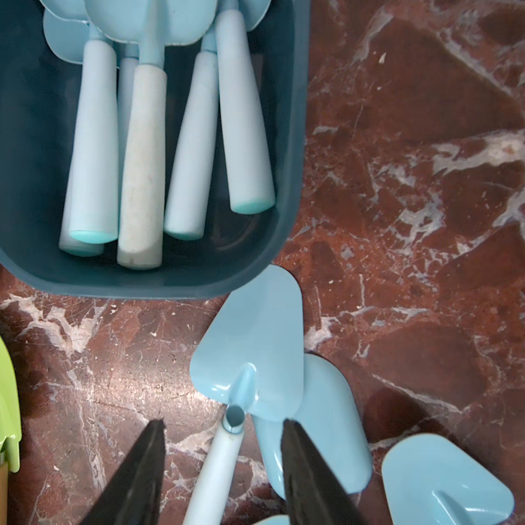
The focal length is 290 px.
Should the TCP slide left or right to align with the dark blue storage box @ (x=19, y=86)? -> Left.
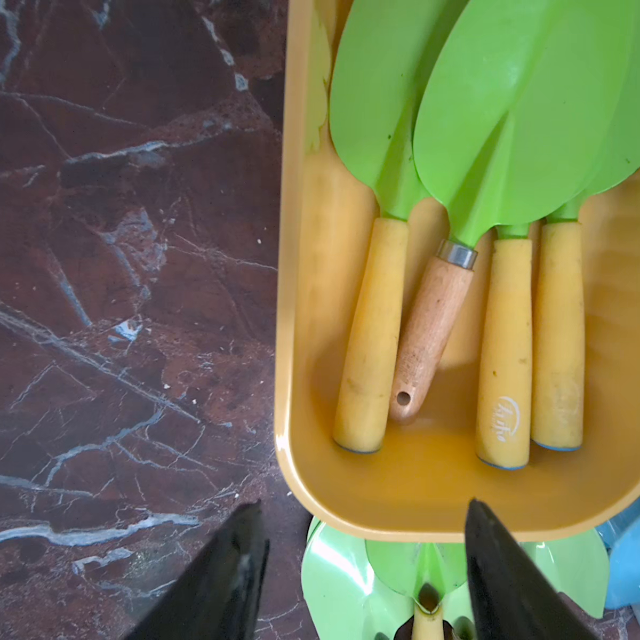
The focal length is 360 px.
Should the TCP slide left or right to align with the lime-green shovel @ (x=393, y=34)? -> Right.
